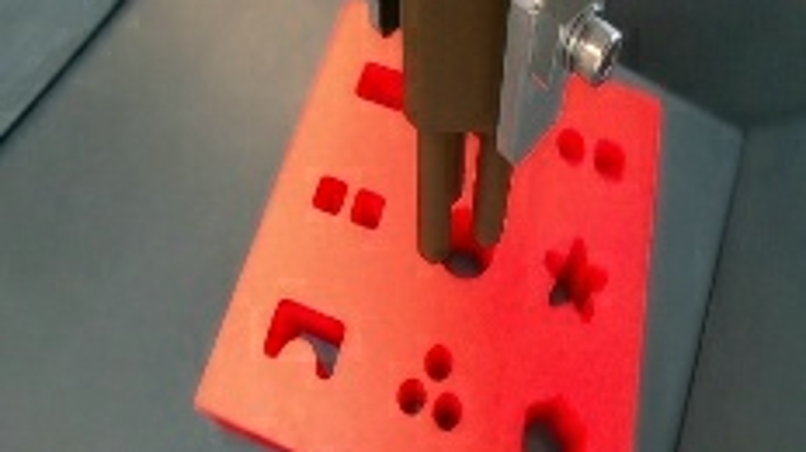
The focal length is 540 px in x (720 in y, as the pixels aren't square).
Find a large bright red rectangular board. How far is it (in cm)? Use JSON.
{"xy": [498, 405], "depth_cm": 29.3}
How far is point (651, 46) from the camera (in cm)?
42.0
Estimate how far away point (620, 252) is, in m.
0.33
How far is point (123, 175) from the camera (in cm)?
39.3
